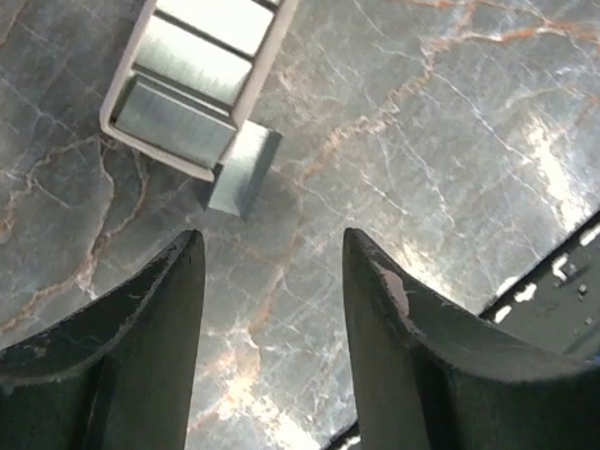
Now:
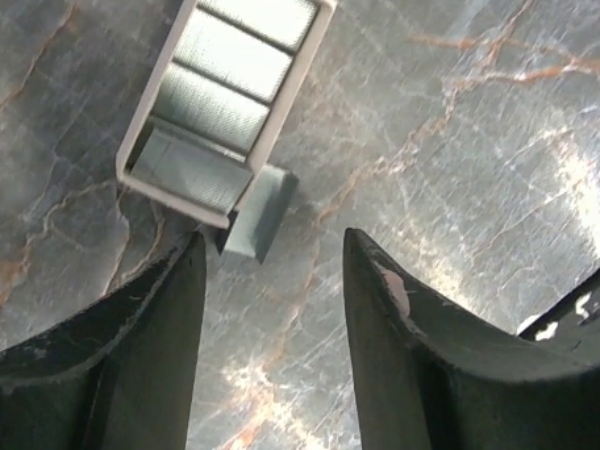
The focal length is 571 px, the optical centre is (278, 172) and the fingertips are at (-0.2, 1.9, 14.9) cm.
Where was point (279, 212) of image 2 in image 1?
[263, 170]
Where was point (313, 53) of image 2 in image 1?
[294, 8]
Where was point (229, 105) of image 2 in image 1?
[212, 60]
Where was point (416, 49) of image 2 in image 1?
[395, 8]
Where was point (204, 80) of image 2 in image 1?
[187, 34]
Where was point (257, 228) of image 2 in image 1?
[241, 186]
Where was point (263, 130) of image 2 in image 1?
[246, 86]
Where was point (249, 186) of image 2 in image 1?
[232, 142]
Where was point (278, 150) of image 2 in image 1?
[260, 108]
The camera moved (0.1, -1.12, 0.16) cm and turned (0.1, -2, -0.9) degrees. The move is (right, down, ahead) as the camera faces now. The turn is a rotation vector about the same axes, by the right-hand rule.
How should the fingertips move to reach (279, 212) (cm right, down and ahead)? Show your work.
Same point in image 1: (263, 170)
Lens distortion: small
With the camera's turn undone = (263, 170) rotated by (-0.1, 2, 0.9) degrees = (283, 171)
Disparity in y = 171 - 212 = -41 px
Pixels from centre = 171 - 172 = -1 px
Depth = (focal length * move down - pixels from centre * move ahead) / disparity = (571 * (-1.12) - (-1) * 0.16) / (-41) = (-639.52 - (-0.16)) / (-41) = -639.36 / (-41) = 15.6 cm
Right of the camera = (x - centre x) * depth / focal length = (279 - 278) * 15.6 / 571 = 0.0 cm
Down from the camera = (y - centre y) * depth / focal length = (212 - 172) * 15.6 / 571 = 1.1 cm
From the fingertips = (right, down, depth) - fingertips = (0.0, 1.1, 15.6) - (-0.2, 1.9, 14.9) = (0.2, -0.8, 0.7) cm
Between the fingers? maybe
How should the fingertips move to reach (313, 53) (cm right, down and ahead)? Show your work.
Same point in image 1: (294, 8)
Lens distortion: small
With the camera's turn undone = (294, 8) rotated by (-0.1, 2, 0.9) degrees = (317, 9)
Disparity in y = 9 - 53 = -44 px
Pixels from centre = 9 - 172 = -163 px
Depth = (focal length * move down - pixels from centre * move ahead) / disparity = (571 * (-1.12) - (-163) * 0.16) / (-44) = (-639.52 - (-26.08)) / (-44) = -613.44 / (-44) = 13.9 cm
Right of the camera = (x - centre x) * depth / focal length = (313 - 278) * 13.9 / 571 = 0.9 cm
Down from the camera = (y - centre y) * depth / focal length = (53 - 172) * 13.9 / 571 = -2.9 cm
From the fingertips = (right, down, depth) - fingertips = (0.9, -2.9, 13.9) - (-0.2, 1.9, 14.9) = (1.1, -4.8, -1.0) cm
Between the fingers? no
